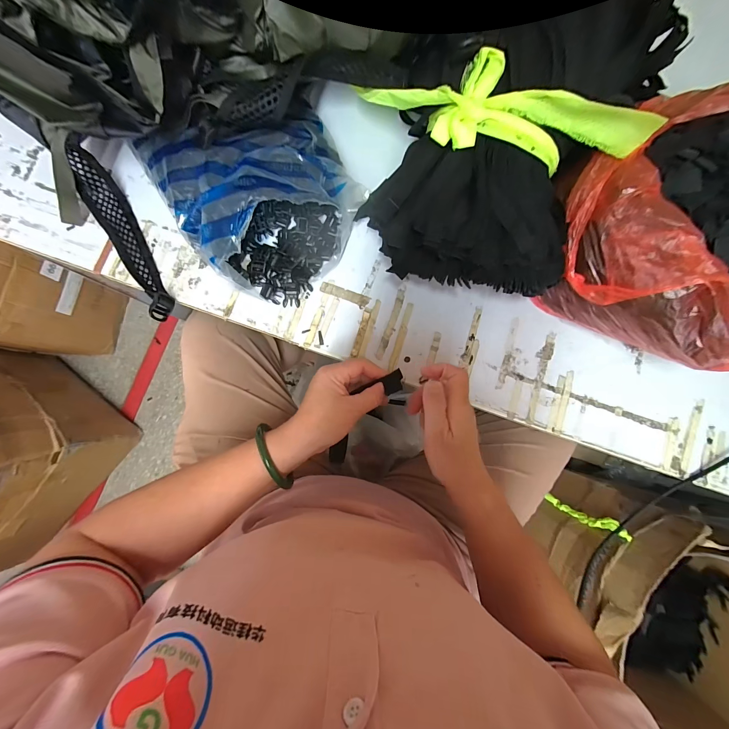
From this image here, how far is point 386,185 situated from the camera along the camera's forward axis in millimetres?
322

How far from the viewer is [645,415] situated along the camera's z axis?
0.406 meters

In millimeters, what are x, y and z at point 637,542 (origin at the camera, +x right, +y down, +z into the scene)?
(526, 343, 606)

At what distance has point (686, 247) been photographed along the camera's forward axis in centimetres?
26.9

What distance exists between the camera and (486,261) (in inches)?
13.11

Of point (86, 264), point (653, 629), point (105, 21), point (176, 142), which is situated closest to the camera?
point (105, 21)

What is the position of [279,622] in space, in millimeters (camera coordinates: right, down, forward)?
(-52, 159, 193)

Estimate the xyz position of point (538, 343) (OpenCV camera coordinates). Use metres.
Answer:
(0.232, -0.028, 0.419)

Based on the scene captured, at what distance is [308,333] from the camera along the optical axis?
0.419 meters

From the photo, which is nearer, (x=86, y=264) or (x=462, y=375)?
(x=462, y=375)

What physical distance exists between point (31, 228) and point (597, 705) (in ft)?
2.536

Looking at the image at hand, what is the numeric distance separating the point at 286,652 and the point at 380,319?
338 mm

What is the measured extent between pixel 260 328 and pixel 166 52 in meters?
0.283

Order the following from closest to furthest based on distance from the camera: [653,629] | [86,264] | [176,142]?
[176,142] → [86,264] → [653,629]

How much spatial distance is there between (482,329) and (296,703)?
0.390 metres

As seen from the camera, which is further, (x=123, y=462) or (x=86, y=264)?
(x=123, y=462)

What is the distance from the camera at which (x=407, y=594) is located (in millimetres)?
232

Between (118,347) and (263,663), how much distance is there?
1304 mm

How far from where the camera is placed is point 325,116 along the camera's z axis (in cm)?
45.7

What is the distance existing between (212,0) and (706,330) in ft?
1.874

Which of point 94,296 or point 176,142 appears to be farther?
point 94,296

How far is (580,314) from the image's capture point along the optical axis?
378 mm

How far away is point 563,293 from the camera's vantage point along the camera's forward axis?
37.2 centimetres
